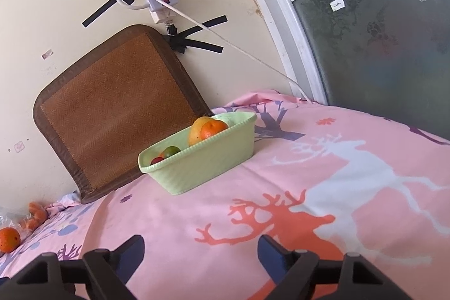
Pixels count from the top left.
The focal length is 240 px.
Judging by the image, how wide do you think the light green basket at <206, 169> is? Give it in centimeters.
around 15.4 centimeters
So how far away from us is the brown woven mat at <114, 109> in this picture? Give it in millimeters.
around 542 millimeters
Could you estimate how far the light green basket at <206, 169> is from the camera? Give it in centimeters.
around 31.2 centimeters
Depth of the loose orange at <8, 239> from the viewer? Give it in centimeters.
around 43.5 centimeters
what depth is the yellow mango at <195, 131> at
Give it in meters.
around 0.373 meters
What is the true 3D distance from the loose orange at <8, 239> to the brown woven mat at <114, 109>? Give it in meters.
around 0.418 meters
